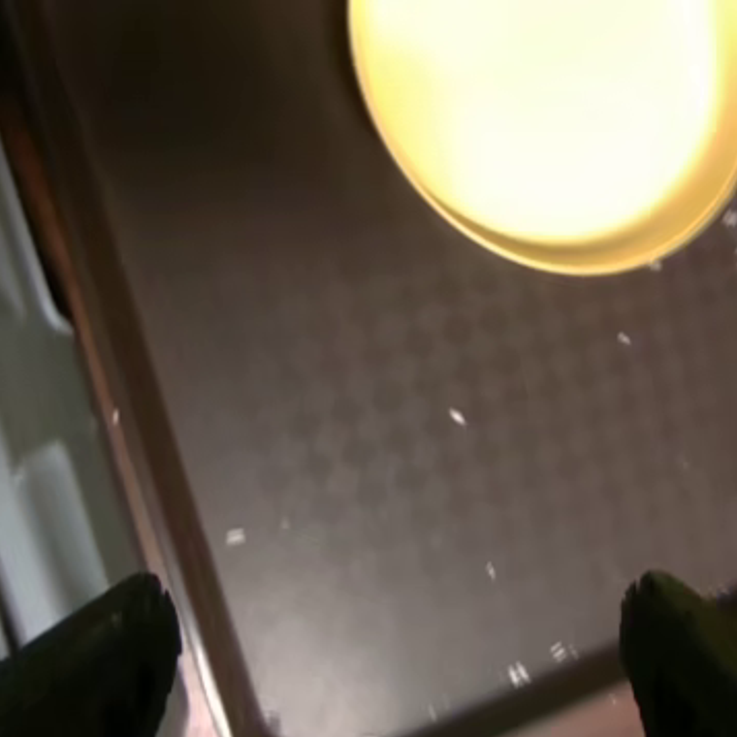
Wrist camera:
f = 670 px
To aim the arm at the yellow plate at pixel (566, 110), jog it 0.075 m right and 0.047 m up.
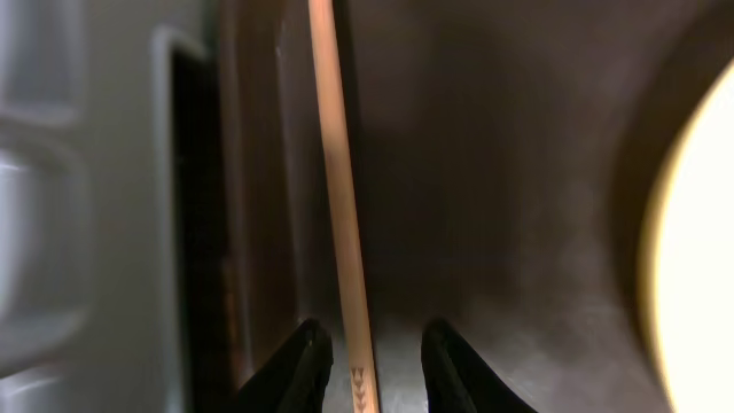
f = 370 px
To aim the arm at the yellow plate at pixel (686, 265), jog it 0.091 m right and 0.011 m up.
